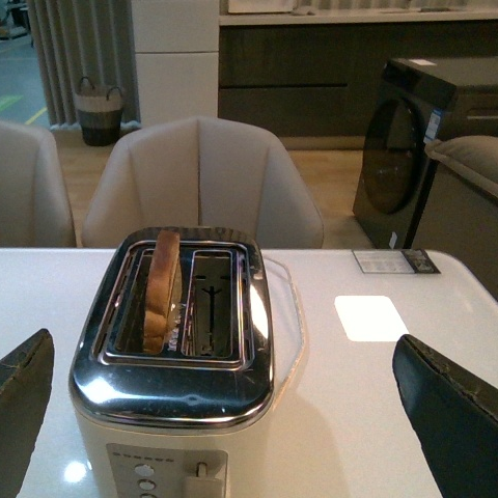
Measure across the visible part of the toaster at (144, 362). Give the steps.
Physical size ≈ 14.8 cm
Edge pixels: (73, 362), (273, 362)
Apparent size = 273 - 73 = 200 px
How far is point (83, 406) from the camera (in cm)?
28.0
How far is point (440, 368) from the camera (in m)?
0.084
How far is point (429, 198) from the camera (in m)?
1.663
